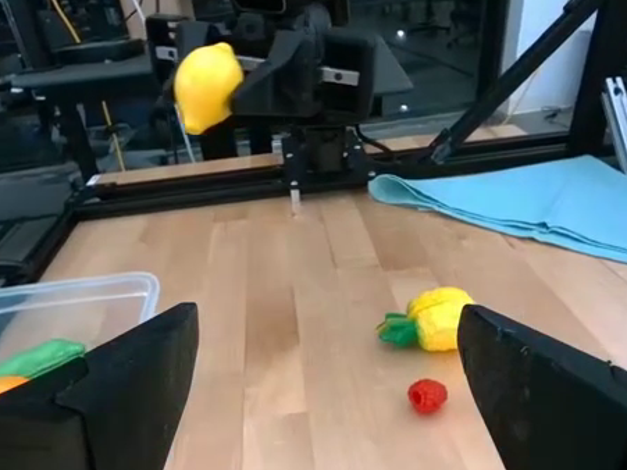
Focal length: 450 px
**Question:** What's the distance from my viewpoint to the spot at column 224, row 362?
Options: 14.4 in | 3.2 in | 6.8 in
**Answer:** 14.4 in

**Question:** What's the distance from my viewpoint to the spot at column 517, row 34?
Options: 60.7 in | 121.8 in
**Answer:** 121.8 in

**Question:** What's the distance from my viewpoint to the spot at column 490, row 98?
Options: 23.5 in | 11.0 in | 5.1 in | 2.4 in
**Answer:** 23.5 in

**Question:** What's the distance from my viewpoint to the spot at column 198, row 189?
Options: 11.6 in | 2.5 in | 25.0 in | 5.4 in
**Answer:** 25.0 in

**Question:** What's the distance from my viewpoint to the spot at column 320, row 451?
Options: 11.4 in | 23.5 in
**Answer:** 11.4 in

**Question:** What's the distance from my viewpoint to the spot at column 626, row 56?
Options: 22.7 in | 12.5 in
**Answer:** 22.7 in

